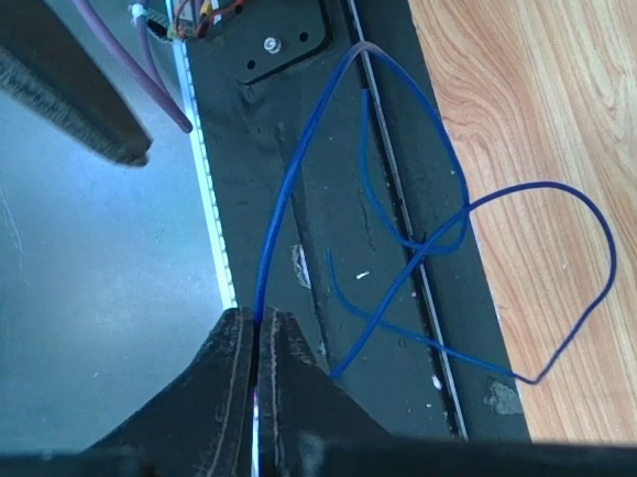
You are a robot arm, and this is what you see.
1. How far away from the viewer does the point at (127, 161) sit?
[1] 8.0 in
[2] 4.6 in
2
2. Report the depth value at the point at (423, 56).
[1] 28.3 in
[2] 16.1 in
2
3. How far is the point at (309, 301) from where the picture was taken?
[1] 16.6 in
[2] 8.2 in
1
